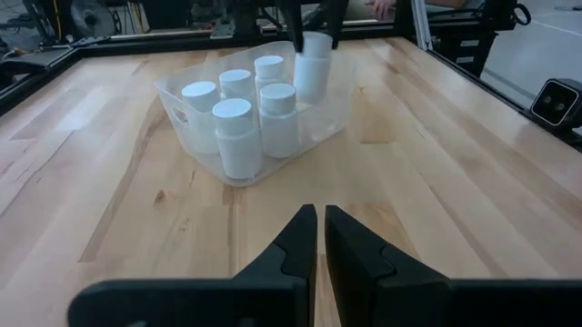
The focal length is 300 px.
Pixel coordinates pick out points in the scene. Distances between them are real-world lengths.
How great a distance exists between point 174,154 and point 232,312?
0.34 m

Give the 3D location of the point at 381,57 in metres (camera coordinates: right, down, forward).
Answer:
(0.175, -0.217, 0.584)

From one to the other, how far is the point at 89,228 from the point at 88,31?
3.97 m

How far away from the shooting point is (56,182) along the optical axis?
314mm

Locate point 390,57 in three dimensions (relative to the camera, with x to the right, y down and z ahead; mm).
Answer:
(192, -216, 582)

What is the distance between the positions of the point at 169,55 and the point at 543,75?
7.552 ft

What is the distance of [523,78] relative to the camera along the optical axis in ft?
6.24

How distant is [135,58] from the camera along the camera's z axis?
0.64 m

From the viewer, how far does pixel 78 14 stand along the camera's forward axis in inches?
123.80

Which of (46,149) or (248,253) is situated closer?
(248,253)

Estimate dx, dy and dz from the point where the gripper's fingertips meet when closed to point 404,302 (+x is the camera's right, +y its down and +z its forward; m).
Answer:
(0.007, 0.002, -0.063)

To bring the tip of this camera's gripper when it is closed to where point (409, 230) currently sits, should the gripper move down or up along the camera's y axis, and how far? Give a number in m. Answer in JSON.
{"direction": "down", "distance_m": 0.035}

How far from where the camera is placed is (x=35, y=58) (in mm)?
577

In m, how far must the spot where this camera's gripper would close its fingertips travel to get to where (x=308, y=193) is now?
0.18

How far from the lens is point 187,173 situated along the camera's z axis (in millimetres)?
317

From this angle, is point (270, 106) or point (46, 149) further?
point (46, 149)

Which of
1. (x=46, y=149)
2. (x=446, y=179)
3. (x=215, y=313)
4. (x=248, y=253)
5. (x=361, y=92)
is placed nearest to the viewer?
(x=215, y=313)

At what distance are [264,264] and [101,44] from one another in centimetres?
80.2

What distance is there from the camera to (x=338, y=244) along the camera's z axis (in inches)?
3.20

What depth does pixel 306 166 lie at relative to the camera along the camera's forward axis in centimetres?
32.0

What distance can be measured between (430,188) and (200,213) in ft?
0.73

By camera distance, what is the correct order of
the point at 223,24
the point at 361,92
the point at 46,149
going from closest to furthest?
the point at 46,149 → the point at 361,92 → the point at 223,24

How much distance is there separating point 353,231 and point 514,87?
2286mm

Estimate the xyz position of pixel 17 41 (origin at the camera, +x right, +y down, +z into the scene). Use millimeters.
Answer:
(-3085, -1402, 3269)

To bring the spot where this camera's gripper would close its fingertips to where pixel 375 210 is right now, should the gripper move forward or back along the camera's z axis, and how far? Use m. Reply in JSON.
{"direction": "forward", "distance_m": 0.157}

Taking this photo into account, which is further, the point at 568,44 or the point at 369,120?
the point at 568,44

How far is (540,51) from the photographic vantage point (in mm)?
2190
